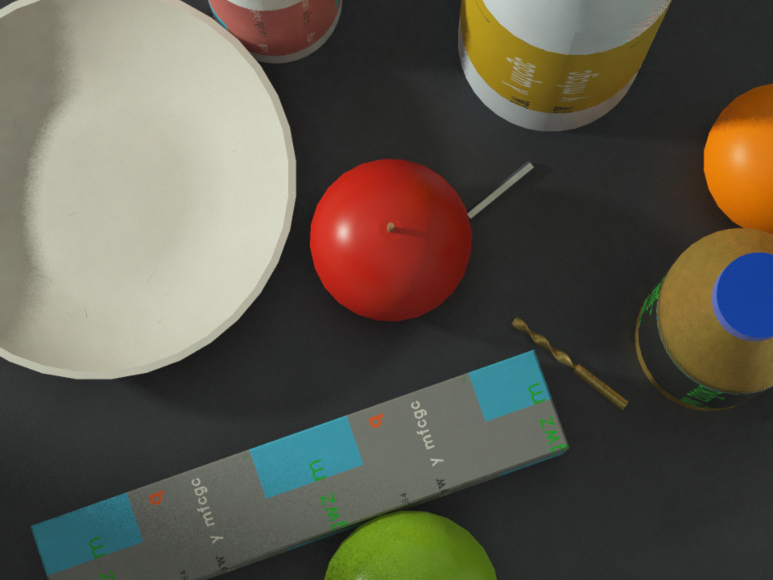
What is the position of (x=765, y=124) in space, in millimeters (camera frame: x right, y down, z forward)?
(147, -64, 1008)

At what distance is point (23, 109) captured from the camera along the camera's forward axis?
1.058 m

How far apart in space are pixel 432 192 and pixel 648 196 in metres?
0.102

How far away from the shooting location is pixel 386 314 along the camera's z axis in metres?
1.016

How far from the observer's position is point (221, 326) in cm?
101.8

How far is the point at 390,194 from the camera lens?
3.288 ft

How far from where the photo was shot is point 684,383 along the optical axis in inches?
38.68

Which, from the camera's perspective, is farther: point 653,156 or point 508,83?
point 653,156

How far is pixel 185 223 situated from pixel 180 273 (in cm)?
2.1

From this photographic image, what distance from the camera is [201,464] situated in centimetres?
104.7

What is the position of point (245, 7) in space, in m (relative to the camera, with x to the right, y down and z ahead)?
(-0.053, -0.105, 0.971)

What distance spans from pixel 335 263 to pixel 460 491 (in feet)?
0.364

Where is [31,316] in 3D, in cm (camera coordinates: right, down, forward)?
(-14.2, 1.0, 104.0)

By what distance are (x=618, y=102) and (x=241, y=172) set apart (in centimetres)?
15.7

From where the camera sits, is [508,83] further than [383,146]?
No

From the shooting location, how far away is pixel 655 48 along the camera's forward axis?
106.7 centimetres

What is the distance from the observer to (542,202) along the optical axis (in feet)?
3.475

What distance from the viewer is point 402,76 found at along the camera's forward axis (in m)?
1.065

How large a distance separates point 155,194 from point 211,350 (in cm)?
6.7

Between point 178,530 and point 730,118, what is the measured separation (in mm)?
268
